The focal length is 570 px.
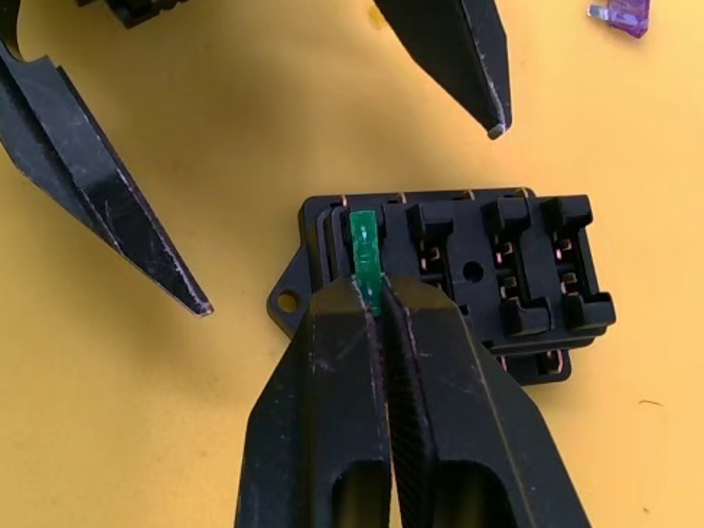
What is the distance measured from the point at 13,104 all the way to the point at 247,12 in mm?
70

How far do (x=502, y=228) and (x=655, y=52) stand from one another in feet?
0.305

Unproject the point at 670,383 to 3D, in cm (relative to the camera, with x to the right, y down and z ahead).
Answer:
(8.3, 3.1, 15.2)

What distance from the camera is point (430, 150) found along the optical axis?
15.2 cm

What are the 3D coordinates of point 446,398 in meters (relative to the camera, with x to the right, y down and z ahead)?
(0.011, 0.015, 0.066)

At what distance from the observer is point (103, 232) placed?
0.098 meters

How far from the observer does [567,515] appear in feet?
0.193

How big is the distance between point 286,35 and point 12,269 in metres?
0.090

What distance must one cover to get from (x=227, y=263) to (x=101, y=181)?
4.1cm

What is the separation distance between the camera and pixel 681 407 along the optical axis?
151 millimetres

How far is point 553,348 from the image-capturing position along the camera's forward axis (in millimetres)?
138

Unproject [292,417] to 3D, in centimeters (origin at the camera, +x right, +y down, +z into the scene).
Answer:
(-0.7, 1.7, 6.5)

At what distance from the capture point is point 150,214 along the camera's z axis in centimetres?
10.3

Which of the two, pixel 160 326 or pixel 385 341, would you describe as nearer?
pixel 385 341

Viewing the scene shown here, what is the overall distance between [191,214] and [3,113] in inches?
1.83

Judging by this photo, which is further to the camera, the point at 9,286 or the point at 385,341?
the point at 9,286

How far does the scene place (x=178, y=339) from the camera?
0.127 metres

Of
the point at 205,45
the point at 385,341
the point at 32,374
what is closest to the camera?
the point at 385,341

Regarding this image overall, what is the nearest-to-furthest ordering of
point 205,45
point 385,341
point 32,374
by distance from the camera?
1. point 385,341
2. point 32,374
3. point 205,45

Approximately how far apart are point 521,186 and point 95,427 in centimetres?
11.6

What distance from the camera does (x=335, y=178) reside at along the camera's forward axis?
0.145m

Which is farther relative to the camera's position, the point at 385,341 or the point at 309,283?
the point at 309,283

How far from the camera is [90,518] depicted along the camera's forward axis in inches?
4.55
